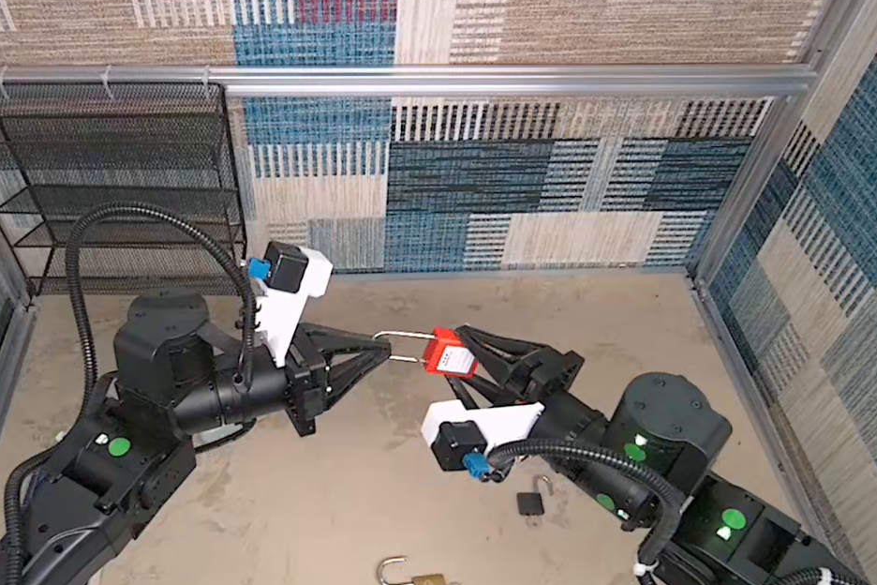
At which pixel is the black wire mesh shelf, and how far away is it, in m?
(45, 151), 1.062 m
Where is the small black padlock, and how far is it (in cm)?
(535, 502), 95.3 cm
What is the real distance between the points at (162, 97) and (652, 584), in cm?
81.8
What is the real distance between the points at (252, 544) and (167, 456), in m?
0.449
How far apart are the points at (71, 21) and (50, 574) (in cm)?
74.5
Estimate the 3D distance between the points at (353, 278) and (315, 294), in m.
0.717
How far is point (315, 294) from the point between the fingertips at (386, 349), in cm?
10.2
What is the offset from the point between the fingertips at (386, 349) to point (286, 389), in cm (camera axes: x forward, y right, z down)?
-5.1, -8.5, 3.3
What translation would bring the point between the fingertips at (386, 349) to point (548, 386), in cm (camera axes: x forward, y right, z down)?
-6.7, 12.3, 2.9
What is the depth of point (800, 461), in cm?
103.7
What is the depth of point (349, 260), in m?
1.257
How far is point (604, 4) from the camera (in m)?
0.923
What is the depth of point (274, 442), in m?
1.041
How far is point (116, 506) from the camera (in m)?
0.483
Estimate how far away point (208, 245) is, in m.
0.515
